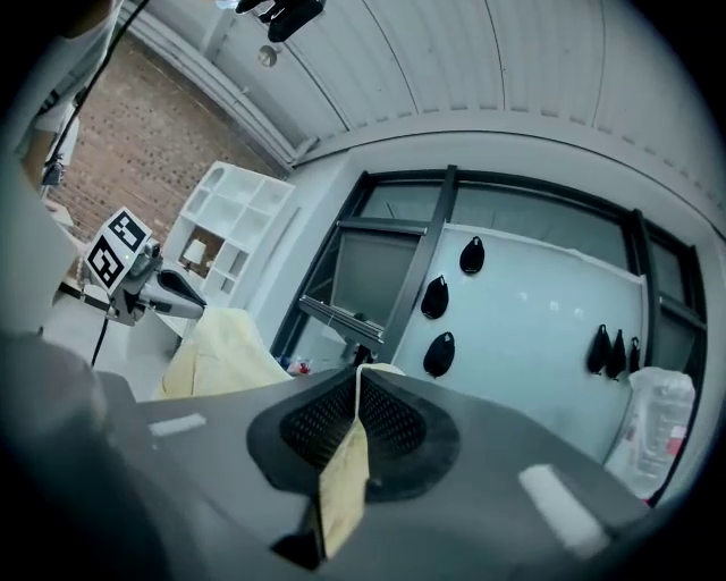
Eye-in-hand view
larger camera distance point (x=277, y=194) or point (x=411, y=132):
point (x=277, y=194)
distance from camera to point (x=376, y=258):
141 cm
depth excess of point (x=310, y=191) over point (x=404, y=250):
27 cm
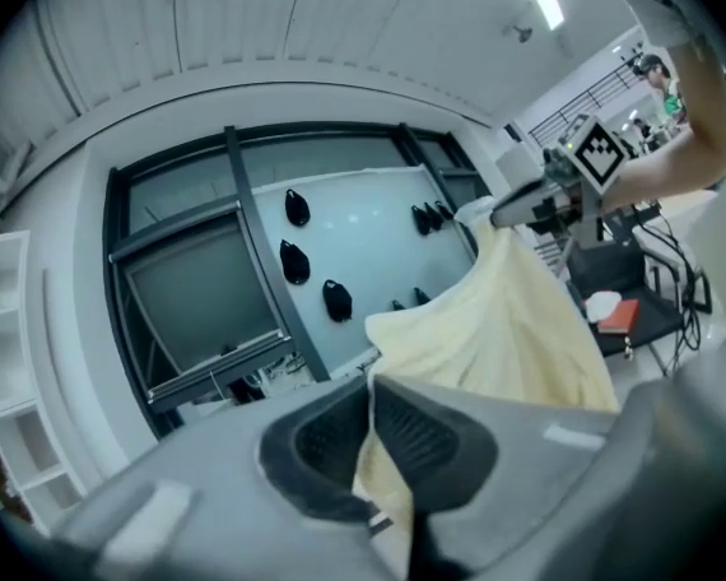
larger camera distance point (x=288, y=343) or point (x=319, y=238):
point (x=319, y=238)
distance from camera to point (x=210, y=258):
93 cm
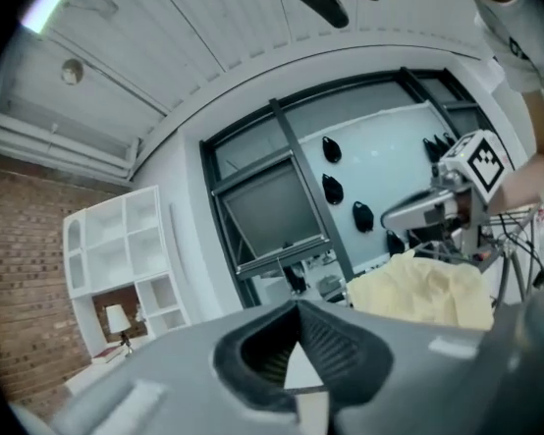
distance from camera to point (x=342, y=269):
94 cm
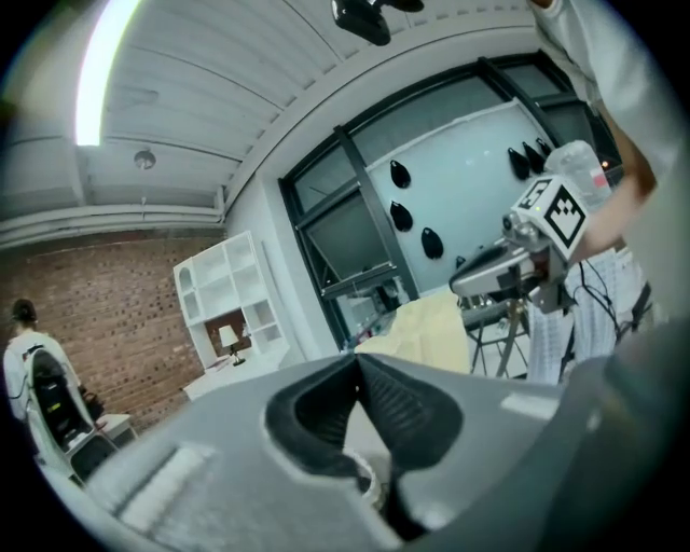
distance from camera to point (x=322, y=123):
122 cm
